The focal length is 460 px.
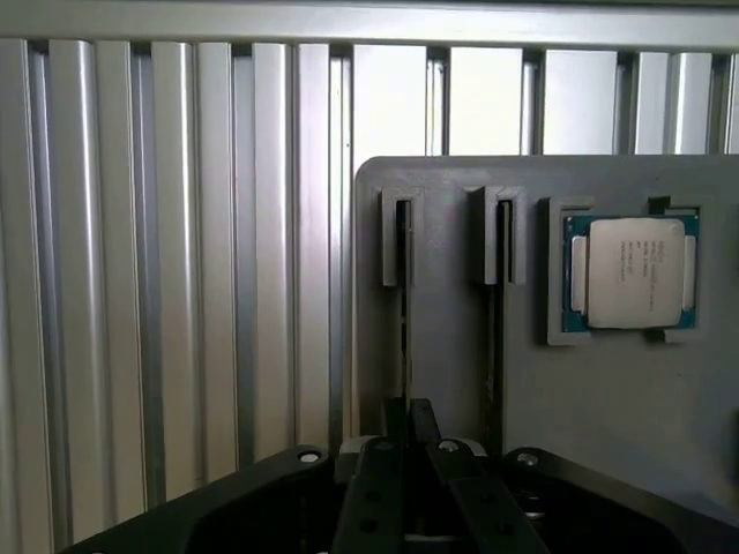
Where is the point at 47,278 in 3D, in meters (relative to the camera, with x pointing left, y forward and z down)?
(0.131, 0.183, -0.001)

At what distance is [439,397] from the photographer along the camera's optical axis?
0.600 ft

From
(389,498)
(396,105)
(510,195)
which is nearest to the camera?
(389,498)

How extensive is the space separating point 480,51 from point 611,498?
167 mm

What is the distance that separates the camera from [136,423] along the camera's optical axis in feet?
0.615

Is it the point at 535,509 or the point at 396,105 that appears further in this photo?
the point at 396,105

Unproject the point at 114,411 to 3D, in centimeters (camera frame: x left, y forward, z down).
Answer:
(10.5, 18.7, 5.4)

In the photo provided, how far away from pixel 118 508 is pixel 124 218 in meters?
0.121

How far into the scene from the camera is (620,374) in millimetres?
185

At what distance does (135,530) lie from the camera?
7.5cm

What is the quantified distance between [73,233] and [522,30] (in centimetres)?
20.0

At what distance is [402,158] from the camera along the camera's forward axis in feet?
0.582

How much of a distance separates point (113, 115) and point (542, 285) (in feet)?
0.603

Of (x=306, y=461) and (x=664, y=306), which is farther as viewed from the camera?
(x=664, y=306)

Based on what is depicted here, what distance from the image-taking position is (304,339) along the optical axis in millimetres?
188

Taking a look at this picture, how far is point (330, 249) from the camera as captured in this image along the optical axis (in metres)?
0.187

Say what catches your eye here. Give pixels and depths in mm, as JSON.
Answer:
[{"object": "processor chip", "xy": [632, 272], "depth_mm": 168}, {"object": "grey holder plate", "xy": [450, 381], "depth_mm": 183}, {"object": "ram", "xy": [403, 302], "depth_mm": 175}]

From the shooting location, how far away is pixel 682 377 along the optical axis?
18.6 cm
